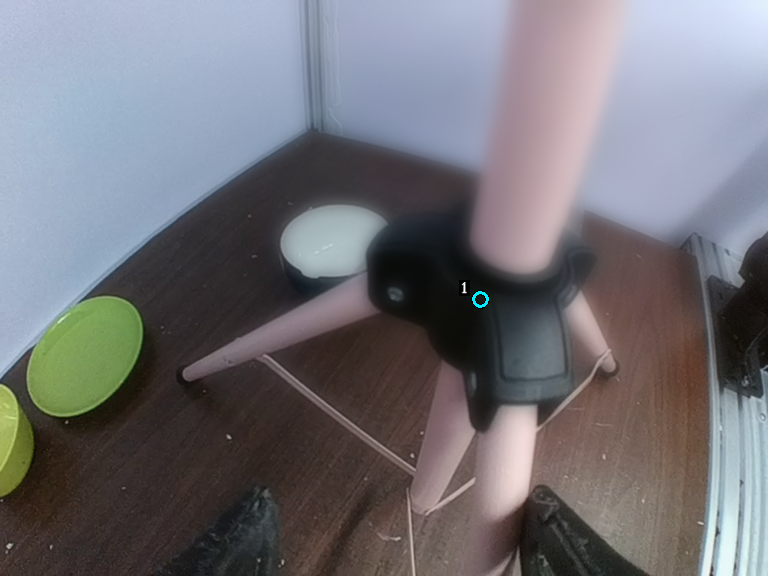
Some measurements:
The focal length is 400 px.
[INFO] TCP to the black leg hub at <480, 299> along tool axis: 0.02 m
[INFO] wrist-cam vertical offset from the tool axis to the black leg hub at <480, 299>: 0.05 m up
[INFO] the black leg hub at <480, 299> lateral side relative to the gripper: right
